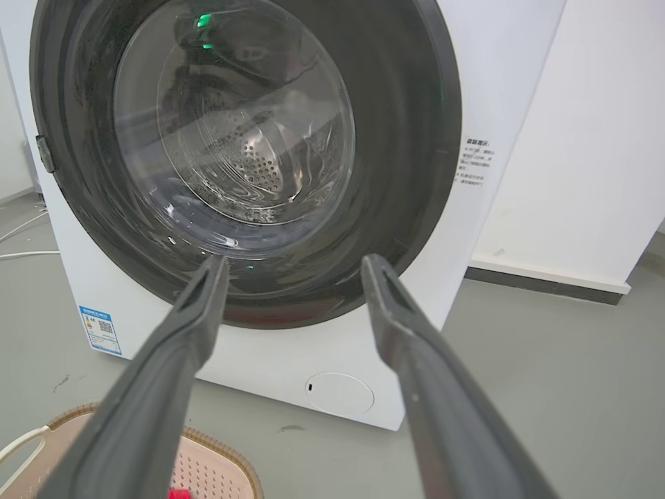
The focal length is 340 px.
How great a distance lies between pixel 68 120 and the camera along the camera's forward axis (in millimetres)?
397

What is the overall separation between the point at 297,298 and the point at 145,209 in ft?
0.826

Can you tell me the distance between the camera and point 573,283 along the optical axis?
1108 millimetres

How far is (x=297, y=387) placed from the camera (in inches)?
24.07

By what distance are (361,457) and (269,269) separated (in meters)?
0.395

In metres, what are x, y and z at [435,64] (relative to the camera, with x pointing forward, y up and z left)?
(0.298, 0.155, -0.085)

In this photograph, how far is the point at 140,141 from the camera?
17.49 inches

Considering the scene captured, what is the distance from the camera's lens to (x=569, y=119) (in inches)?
35.16

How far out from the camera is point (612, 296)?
3.656 feet

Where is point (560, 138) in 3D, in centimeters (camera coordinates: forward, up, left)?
(91.7, 27.7, -56.3)

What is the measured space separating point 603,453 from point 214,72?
0.927m

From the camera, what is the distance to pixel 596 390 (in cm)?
82.4

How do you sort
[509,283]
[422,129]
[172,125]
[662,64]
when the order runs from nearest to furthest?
[422,129] < [172,125] < [662,64] < [509,283]

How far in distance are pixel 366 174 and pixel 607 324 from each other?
3.376 feet

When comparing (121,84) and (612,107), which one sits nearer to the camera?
(121,84)

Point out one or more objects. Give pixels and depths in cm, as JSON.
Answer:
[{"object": "side lettering", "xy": [477, 167], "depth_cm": 37.9}]

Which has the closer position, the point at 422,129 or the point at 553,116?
the point at 422,129

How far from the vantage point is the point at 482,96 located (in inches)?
13.61
